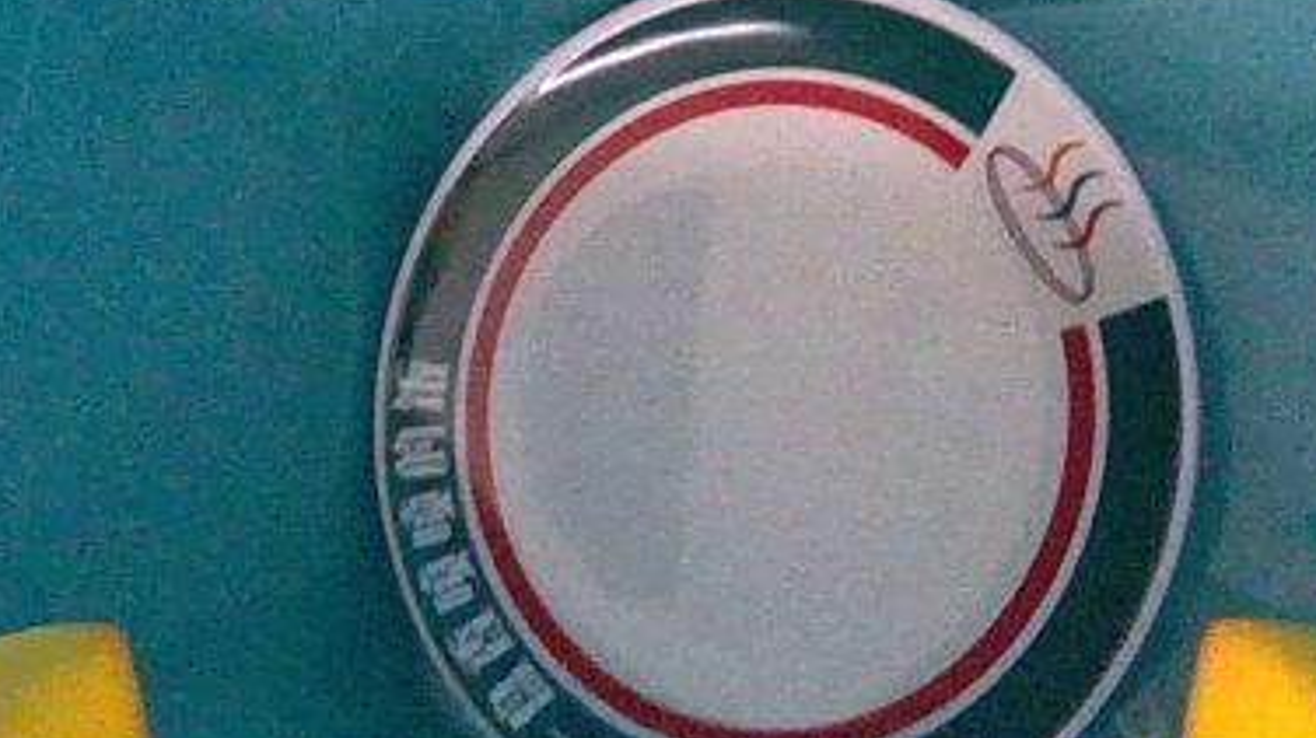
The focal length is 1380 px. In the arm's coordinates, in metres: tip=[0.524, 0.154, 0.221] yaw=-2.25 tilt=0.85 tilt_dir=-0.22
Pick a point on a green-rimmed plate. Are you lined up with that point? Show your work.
Green-rimmed plate: pixel (785, 410)
Where the gripper would land if lowered straight down: (1103, 615)
Error right in the picture: about -0.060 m
Error up in the picture: about 0.040 m
Picture right, in the arm's axes = (cos(yaw), sin(yaw)) = (cos(-2.25), sin(-2.25)) = (-0.628, -0.778)
Picture up, in the arm's axes = (-sin(yaw), cos(yaw)) = (0.778, -0.628)
Move = error right * picture right + error up * picture up = -0.060 * (-0.628, -0.778) + 0.040 * (0.778, -0.628) = (0.069, 0.022) m
Target = tip + move = (0.524, 0.154) + (0.069, 0.022) = (0.593, 0.176) m
Distance to move = sqrt(0.069^2 + 0.022^2) = 0.072 m
Lined up (within 0.02 m)? 0.072 >= 0.02, so no
